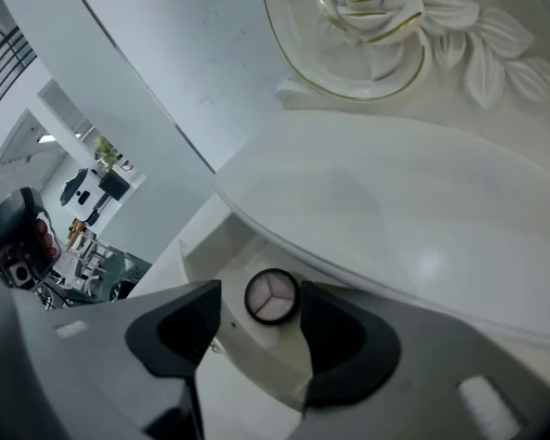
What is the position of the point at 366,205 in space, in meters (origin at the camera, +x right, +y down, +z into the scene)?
(0.051, -0.007, 0.086)

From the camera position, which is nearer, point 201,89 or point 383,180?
point 383,180

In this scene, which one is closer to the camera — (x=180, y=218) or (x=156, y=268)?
(x=156, y=268)

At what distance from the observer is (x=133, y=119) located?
414mm

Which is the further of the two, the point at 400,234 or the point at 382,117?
the point at 382,117

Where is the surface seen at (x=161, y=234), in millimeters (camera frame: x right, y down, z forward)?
(-584, 90, 734)

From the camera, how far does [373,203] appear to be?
0.280 ft

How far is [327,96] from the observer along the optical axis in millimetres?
115

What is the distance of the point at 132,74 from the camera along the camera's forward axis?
1.048 ft

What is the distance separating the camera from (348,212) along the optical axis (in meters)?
0.088

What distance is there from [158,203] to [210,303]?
0.772 m

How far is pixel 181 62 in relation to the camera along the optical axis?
0.678ft

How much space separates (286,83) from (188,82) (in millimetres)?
304

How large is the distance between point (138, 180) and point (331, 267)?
32.44 inches

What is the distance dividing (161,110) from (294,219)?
0.729 m

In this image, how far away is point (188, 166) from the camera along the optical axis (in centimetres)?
67.3

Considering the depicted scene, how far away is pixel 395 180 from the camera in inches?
3.37

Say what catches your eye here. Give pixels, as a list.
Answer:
- open cream vanity drawer (197, 255)
